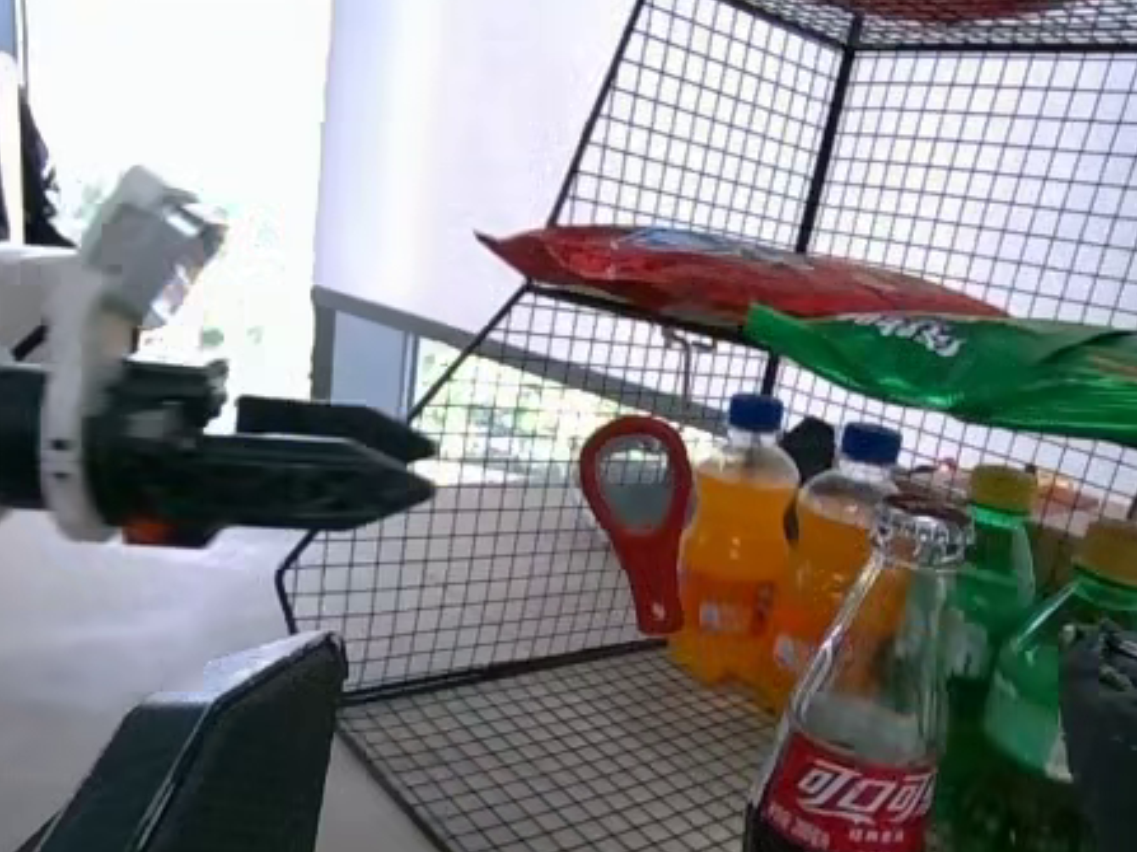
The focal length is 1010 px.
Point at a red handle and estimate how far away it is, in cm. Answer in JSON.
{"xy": [647, 550], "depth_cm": 42.4}
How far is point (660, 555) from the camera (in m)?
0.42
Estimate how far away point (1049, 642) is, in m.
0.38
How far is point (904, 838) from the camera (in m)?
0.29
